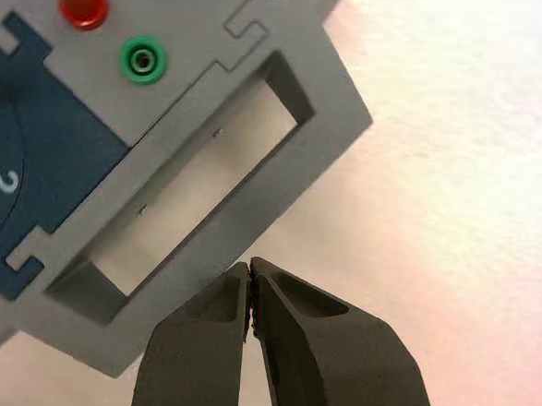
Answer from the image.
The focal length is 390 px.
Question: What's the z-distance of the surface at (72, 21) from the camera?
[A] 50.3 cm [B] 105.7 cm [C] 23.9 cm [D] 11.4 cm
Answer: [D]

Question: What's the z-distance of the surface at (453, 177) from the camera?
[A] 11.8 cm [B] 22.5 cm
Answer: [B]

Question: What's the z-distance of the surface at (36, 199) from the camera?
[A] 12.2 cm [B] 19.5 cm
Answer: [A]

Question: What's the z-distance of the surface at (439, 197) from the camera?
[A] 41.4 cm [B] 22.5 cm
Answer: [B]

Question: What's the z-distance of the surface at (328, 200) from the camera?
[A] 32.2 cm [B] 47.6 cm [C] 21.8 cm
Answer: [C]

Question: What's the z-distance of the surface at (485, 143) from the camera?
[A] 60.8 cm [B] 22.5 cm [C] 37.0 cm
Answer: [B]

